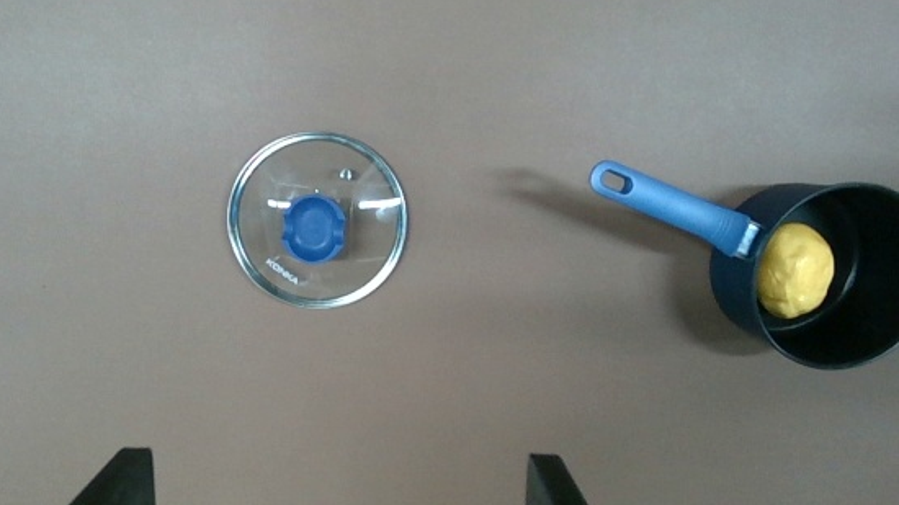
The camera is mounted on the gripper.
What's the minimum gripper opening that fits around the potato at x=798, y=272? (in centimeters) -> 7.0
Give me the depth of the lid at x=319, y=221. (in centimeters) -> 56.3
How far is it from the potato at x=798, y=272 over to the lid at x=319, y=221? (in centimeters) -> 44.1
